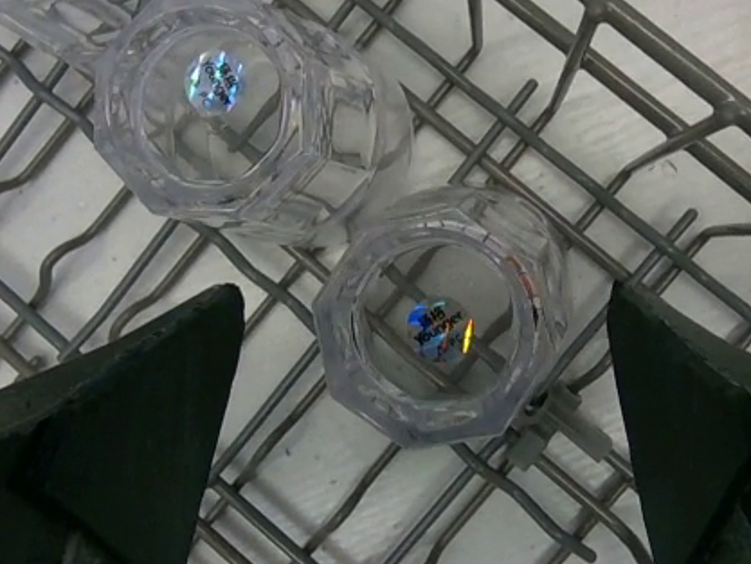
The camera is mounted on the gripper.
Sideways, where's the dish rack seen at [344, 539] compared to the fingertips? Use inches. 1.0 left
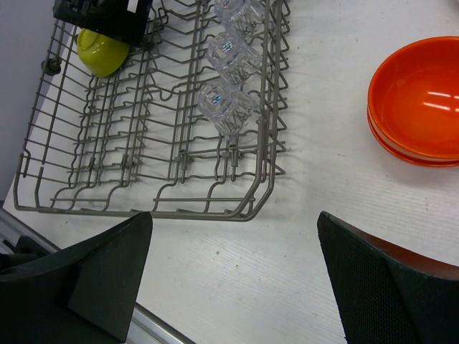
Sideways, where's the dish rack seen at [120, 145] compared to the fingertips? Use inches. 7.9 left
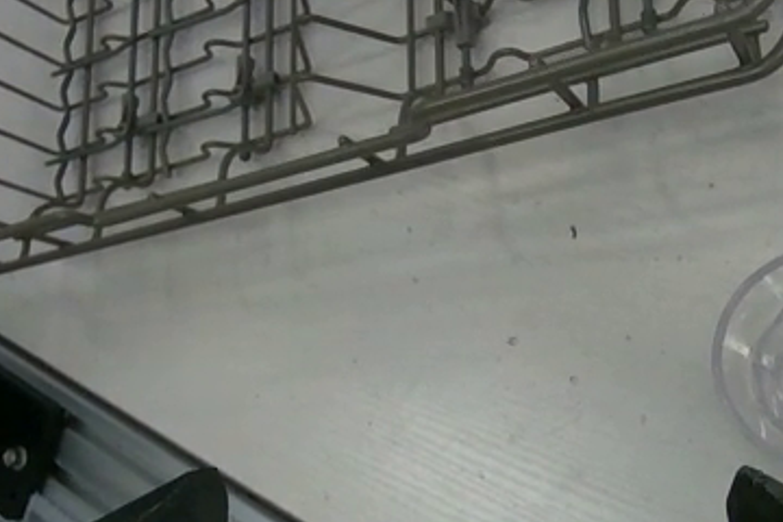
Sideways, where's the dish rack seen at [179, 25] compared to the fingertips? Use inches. 6.5 left
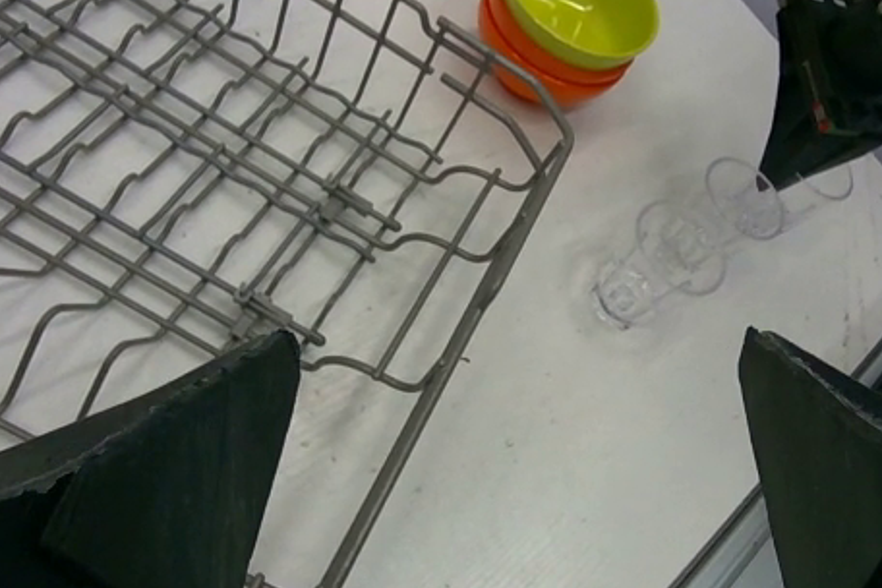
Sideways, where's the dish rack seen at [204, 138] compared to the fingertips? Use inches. 7.1 left
